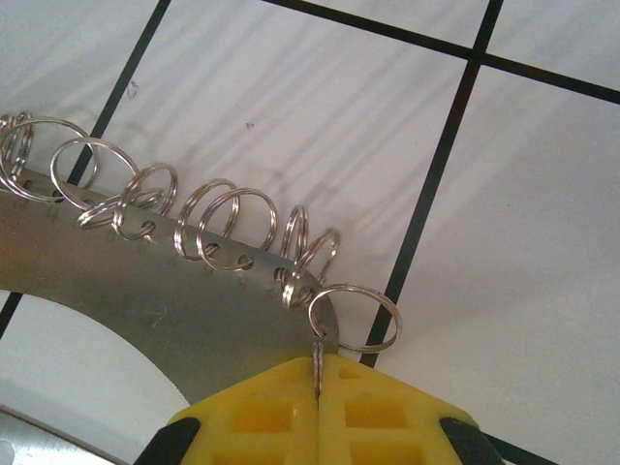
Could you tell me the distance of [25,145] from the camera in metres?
0.117

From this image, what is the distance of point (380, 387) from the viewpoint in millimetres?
73

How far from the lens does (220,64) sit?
0.118 meters

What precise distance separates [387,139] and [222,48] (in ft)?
0.195

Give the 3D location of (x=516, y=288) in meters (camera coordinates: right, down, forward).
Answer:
(0.054, 0.014, 0.100)

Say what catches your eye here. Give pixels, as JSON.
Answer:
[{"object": "end keyring", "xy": [353, 288]}]

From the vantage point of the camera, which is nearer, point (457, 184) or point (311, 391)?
point (311, 391)

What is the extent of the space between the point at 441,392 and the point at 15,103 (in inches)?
6.06

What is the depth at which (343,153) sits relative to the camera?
4.33 inches

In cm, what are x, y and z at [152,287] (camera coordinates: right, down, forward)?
(-4.4, 1.4, 10.6)

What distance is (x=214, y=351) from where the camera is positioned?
0.334 feet

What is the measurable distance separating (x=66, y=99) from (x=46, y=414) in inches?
3.69

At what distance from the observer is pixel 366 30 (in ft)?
0.383

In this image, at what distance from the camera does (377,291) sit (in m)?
0.102

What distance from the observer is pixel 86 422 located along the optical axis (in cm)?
10.2

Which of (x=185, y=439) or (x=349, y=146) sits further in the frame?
(x=349, y=146)

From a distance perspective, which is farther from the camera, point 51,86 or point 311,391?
point 51,86

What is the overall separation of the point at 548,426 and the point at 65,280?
134 mm
